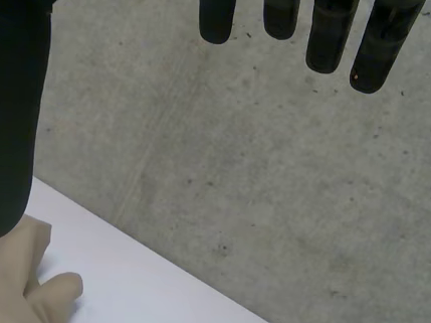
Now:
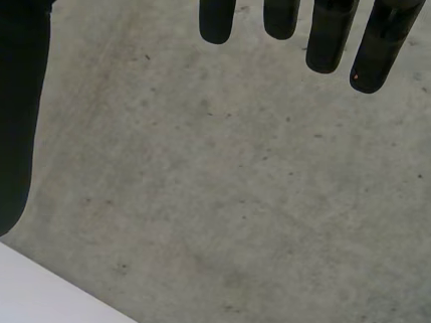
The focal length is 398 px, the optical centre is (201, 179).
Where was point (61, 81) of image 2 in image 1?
[163, 63]
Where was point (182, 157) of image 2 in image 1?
[285, 137]
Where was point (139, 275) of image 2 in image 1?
[240, 256]
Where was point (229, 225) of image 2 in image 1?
[335, 207]
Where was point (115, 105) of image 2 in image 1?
[215, 85]
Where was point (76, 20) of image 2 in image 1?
[177, 2]
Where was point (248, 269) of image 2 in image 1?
[356, 253]
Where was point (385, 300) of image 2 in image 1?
out of view
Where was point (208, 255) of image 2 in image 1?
[312, 237]
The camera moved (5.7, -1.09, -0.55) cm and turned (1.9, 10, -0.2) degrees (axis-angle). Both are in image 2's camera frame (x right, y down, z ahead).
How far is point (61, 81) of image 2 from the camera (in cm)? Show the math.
In image 1: (163, 63)
Lens distortion: small
Corrected for the turn = (163, 63) rotated by (-1.9, -10, 0.2) degrees = (92, 73)
Shift in x = 92 − 61 = 31 px
Pixels from centre = 92 − 201 = -109 px
Depth = (focal length × move right − pixels from centre × move ahead) / shift = (398 × 5.7 − (-109) × (-0.55)) / 31 = (2268.6 − 59.95) / 31 = 2208.65 / 31 = 71.2 cm
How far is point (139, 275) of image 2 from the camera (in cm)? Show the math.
In image 1: (240, 256)
Lens distortion: small
Corrected for the turn = (240, 256) rotated by (-1.9, -10, 0.2) degrees = (170, 270)
Shift in x = 170 − 139 = 31 px
Pixels from centre = 170 − 201 = -31 px
Depth = (focal length × move right − pixels from centre × move ahead) / shift = (398 × 5.7 − (-31) × (-0.55)) / 31 = (2268.6 − 17.05) / 31 = 2251.55 / 31 = 72.6 cm
